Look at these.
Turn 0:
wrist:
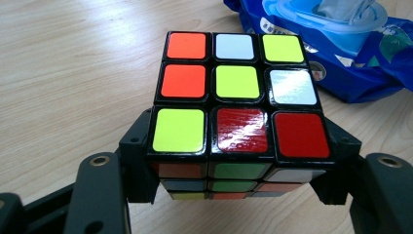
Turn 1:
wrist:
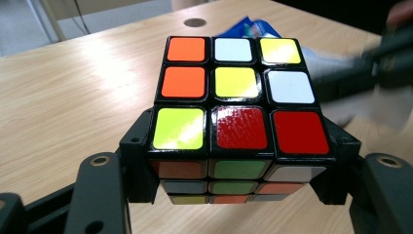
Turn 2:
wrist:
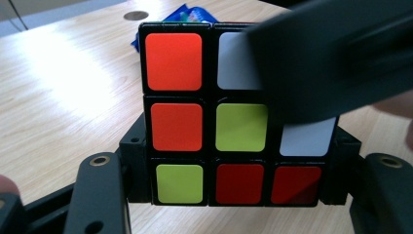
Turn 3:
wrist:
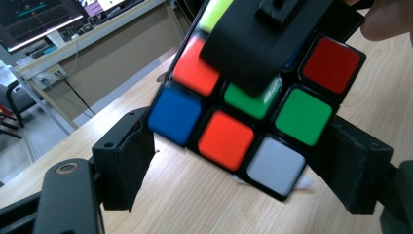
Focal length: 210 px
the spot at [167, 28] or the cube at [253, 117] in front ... the cube at [253, 117]
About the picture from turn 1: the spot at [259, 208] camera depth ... 18 centimetres
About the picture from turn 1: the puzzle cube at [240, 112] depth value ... 6 centimetres
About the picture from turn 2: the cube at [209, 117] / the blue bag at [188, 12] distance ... 29 centimetres
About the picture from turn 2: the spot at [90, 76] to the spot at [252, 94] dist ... 28 centimetres
